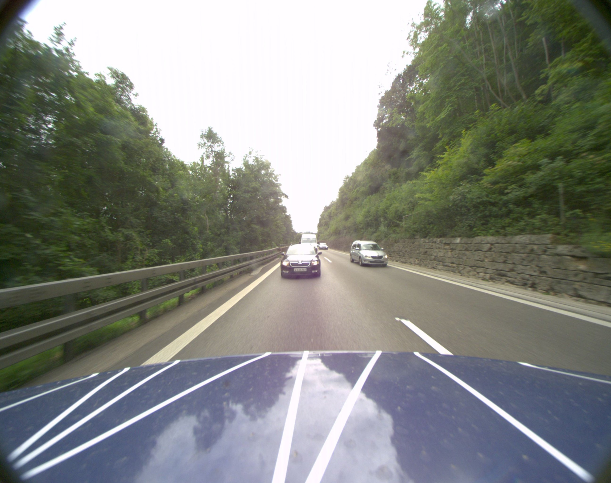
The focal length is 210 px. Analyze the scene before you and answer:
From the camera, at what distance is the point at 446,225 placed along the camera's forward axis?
36.6ft

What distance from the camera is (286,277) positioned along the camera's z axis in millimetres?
8847

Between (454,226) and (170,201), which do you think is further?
(170,201)

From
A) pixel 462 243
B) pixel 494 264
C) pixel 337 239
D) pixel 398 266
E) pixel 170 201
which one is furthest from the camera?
pixel 337 239

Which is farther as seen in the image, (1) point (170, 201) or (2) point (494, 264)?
(1) point (170, 201)

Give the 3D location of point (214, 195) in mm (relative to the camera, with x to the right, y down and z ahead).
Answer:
(-7551, -3959, 17487)

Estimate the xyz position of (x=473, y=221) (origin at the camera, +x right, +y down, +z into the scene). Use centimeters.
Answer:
(740, -98, 950)

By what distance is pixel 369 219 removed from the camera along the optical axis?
24.2m

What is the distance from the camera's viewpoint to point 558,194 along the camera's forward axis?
20.8 feet

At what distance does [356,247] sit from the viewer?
16.7 meters

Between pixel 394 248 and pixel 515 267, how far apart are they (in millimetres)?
9731

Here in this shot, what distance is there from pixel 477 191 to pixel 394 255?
25.7 feet

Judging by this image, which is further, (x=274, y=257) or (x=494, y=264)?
(x=274, y=257)

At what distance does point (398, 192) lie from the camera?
20.5m

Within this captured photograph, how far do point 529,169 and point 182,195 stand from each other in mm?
16711

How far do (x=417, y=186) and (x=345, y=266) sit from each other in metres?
9.13

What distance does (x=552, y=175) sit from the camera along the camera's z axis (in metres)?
6.56

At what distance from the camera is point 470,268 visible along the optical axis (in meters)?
8.78

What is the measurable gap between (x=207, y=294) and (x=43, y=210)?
5.41 meters

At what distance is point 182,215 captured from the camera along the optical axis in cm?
1472

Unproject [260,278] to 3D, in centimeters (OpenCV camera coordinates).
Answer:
(-218, 162, 1016)

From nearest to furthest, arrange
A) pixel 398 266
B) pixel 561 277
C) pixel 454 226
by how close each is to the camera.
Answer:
pixel 561 277, pixel 454 226, pixel 398 266

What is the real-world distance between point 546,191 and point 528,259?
221 centimetres
